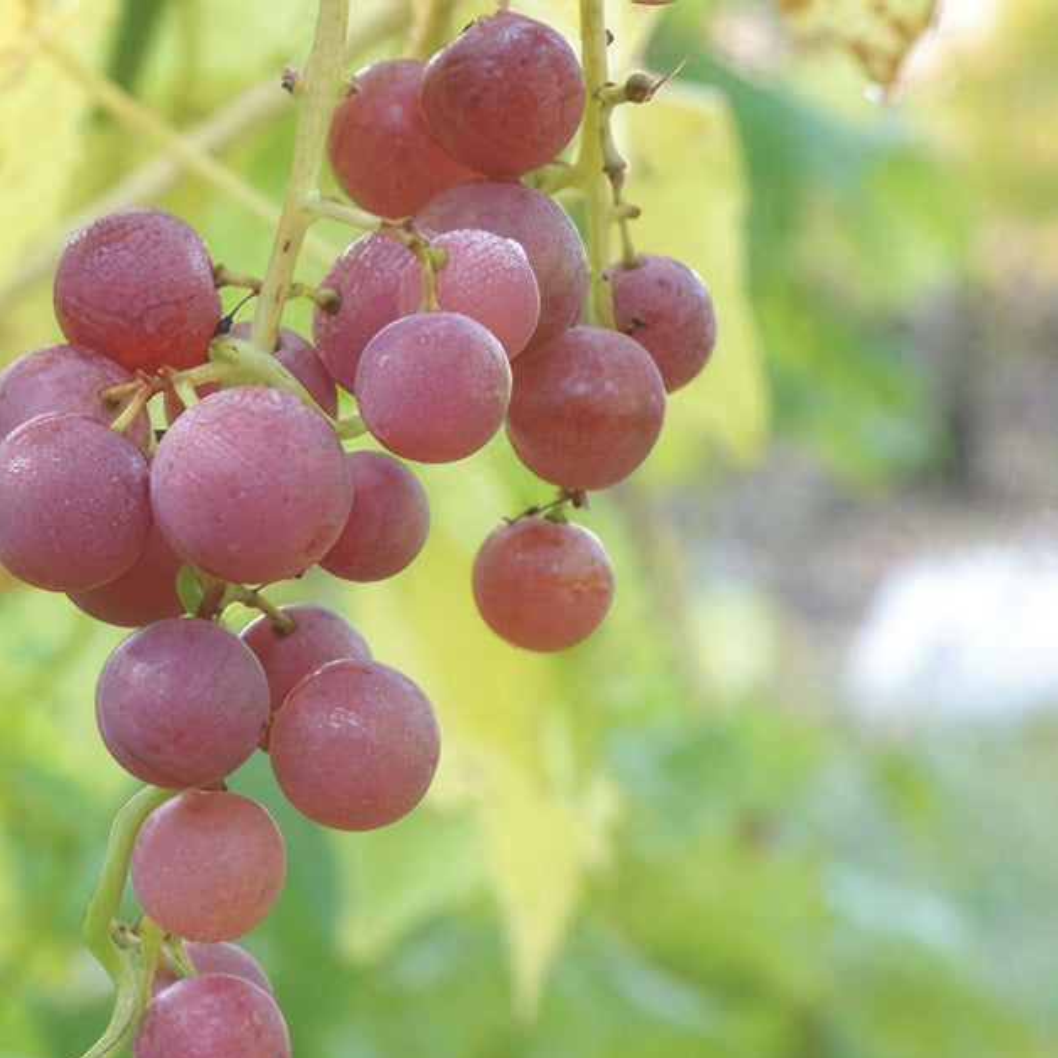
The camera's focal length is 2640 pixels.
[INFO] the dark red grape near (x=138, y=290) span across: 1.4cm
[INFO] the pink grape near (x=251, y=486) depth (from camera): 22.6cm
[INFO] the dark red grape near (x=138, y=290) depth from viewpoint: 24.4cm
[INFO] gripper opening for the pink grape near (x=251, y=486): 1.7cm
